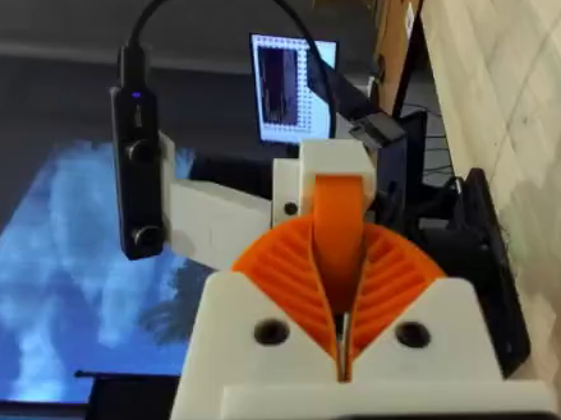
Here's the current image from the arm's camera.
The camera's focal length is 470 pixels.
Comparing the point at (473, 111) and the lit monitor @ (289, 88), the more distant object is the lit monitor @ (289, 88).
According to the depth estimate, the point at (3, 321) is 2.1 m from the camera.
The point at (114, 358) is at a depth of 2.0 m.
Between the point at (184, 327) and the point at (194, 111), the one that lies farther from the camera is the point at (194, 111).
